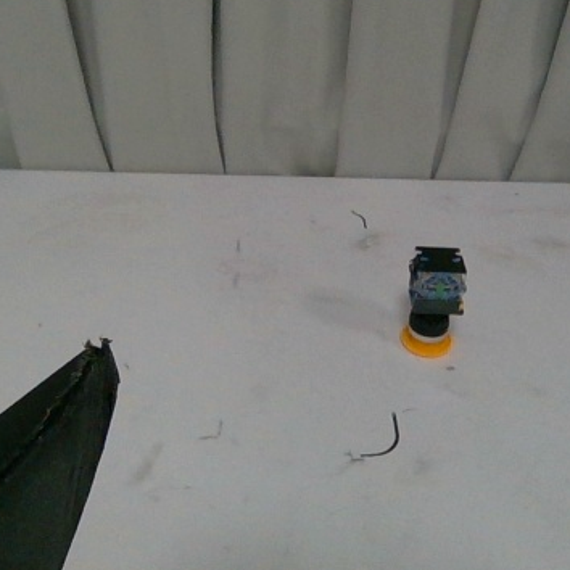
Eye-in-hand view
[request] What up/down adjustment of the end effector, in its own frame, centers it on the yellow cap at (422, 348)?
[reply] down 24.8 cm
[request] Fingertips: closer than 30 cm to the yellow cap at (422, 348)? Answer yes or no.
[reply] no
